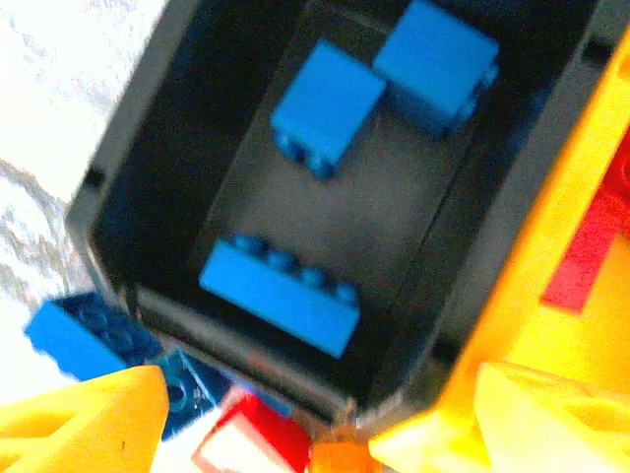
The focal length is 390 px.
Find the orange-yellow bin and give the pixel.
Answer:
(552,286)

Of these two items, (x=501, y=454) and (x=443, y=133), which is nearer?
(x=501, y=454)

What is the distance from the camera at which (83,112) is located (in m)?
0.197

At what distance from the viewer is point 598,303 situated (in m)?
0.170

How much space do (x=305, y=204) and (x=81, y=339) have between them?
11.5cm

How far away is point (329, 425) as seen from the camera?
14.9 cm

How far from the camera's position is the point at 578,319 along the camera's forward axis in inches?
6.74

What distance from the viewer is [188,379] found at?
0.172m

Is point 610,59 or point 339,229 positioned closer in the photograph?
point 610,59

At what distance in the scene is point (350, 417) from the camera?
0.141m

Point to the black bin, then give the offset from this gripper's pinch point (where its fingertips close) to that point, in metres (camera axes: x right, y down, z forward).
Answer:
(137,147), offset (-0.055, -0.063, 0.023)

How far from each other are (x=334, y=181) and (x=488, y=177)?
0.253 ft

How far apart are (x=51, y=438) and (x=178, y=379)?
0.115m

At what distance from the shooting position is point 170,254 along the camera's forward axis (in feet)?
0.559

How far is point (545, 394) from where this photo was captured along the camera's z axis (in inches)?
2.83

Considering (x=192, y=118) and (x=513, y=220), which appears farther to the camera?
(x=192, y=118)

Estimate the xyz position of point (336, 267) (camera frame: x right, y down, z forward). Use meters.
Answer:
(0.009, 0.014, 0.182)

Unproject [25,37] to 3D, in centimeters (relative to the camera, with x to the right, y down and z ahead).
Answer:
(-15.3, -10.4, 20.0)

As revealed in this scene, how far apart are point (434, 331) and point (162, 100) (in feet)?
0.344
